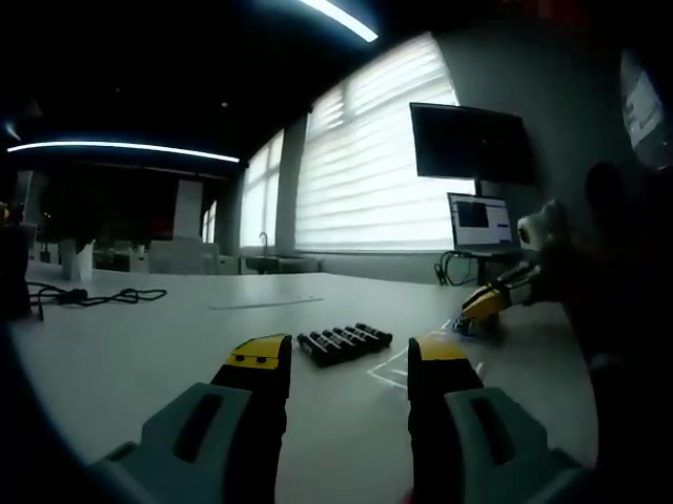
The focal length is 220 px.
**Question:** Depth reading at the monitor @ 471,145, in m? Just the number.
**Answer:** 0.9

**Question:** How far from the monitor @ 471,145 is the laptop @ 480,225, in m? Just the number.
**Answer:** 0.4

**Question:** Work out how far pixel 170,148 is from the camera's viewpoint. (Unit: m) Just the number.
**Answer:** 3.4

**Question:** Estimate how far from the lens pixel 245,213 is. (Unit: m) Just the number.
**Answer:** 3.9

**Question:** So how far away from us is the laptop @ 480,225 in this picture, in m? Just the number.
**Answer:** 0.9

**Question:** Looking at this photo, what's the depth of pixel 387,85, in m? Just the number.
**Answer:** 1.6

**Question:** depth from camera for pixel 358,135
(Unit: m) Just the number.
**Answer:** 1.8

